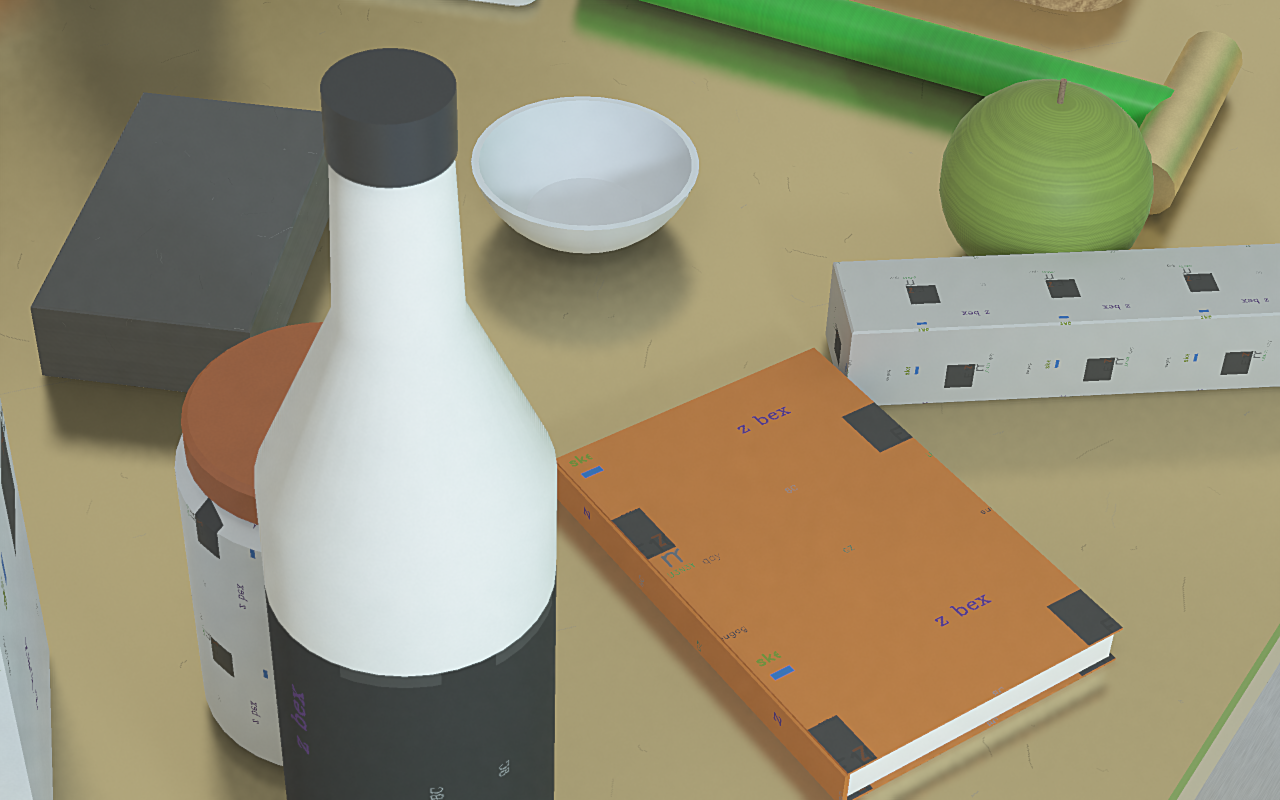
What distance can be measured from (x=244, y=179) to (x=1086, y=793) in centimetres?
40.7

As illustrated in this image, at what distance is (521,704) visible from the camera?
630 mm

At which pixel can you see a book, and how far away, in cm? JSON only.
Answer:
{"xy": [833, 571], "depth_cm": 82.2}

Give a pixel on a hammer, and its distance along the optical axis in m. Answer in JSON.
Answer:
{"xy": [1002, 64], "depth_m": 1.049}

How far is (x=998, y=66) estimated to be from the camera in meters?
1.049

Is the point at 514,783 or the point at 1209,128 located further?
the point at 1209,128

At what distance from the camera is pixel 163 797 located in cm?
76.1

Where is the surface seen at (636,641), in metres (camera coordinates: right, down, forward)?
(-0.001, 0.082, 0.817)

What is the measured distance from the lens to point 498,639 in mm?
606

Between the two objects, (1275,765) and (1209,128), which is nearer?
(1209,128)

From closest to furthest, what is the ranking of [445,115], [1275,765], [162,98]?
[445,115] < [162,98] < [1275,765]

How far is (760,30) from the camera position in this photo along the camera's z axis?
3.578 feet

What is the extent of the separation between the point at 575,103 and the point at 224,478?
355 mm

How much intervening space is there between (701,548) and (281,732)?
21.4 centimetres

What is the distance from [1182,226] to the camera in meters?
1.002

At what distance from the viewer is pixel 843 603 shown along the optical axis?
81.1 centimetres

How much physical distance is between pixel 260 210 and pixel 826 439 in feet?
0.787

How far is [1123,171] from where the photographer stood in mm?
922

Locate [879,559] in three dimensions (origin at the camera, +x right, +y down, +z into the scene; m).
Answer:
(0.082, 0.055, 0.827)
